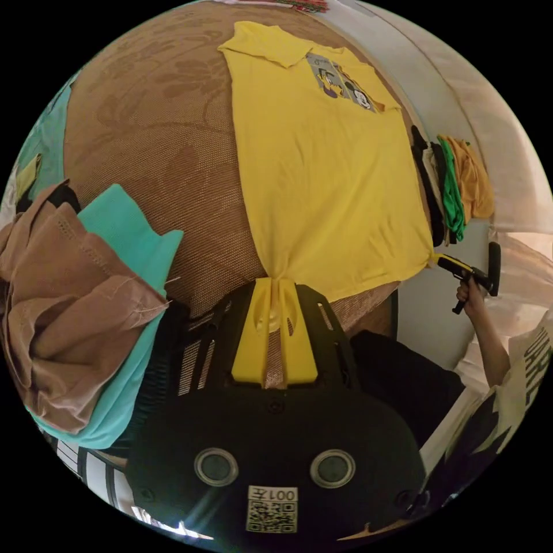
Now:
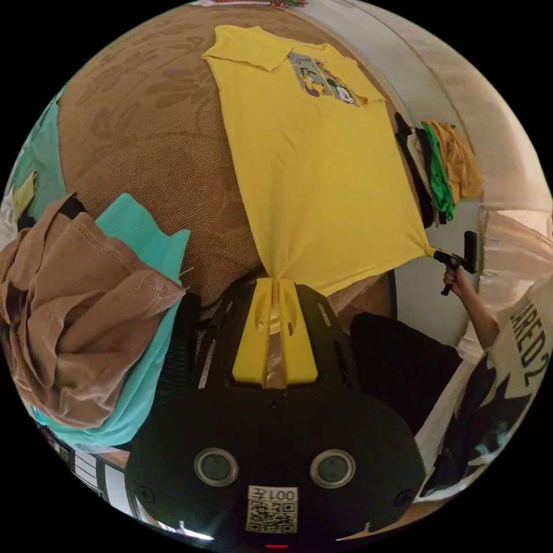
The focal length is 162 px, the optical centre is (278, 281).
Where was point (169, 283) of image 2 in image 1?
[149, 293]
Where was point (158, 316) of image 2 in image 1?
[136, 330]
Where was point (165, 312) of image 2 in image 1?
[144, 326]
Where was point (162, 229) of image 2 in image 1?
[153, 227]
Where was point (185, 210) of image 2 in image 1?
[180, 208]
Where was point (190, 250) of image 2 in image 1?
[182, 254]
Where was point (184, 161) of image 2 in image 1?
[185, 154]
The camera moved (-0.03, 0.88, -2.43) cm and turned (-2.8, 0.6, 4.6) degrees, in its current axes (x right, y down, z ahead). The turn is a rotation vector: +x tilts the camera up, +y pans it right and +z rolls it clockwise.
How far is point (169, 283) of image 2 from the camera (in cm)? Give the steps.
In image 1: (149, 293)
Lens distortion: too large to triangulate
Depth ≈ 12.4 cm
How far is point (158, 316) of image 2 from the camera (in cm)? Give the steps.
In image 1: (136, 330)
Lens distortion: too large to triangulate
Depth ≈ 11.8 cm
